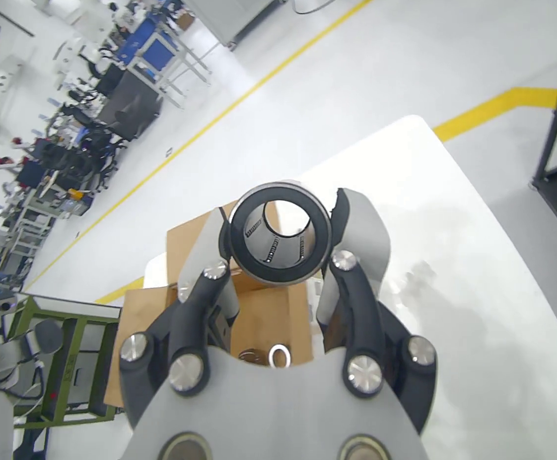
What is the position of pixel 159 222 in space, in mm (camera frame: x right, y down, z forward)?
(-1197, -77, 2333)

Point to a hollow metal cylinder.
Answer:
(279, 236)

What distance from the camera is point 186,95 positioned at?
3214 millimetres

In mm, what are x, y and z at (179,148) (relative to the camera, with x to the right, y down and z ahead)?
(-1204, -978, 2725)

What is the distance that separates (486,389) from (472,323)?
0.086 metres

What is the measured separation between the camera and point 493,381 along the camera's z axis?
29.6cm

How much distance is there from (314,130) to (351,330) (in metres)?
1.624

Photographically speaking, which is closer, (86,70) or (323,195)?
(323,195)

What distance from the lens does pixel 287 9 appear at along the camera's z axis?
7.987 feet

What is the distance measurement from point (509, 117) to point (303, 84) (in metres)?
1.404

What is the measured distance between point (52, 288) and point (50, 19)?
197.28 inches

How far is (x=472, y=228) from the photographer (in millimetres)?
356

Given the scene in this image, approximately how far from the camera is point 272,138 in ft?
5.792

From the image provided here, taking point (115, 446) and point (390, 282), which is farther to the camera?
point (115, 446)

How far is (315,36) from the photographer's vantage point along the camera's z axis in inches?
74.89

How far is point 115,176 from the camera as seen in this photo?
3847mm

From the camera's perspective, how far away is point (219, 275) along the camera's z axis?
87 mm

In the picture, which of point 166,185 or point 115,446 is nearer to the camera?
point 115,446
